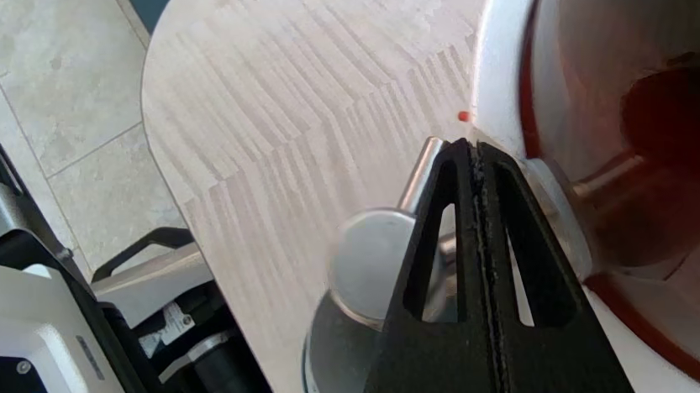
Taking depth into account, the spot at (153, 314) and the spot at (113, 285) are 84 mm apart.
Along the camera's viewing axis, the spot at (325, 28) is 437 mm out.
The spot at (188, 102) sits 444 mm from the camera.
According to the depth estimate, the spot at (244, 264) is 400 mm from the camera.
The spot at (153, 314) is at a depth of 979 mm.
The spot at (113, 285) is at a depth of 990 mm.
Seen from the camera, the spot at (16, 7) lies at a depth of 1616 mm.
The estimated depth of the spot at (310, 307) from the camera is 382 mm.
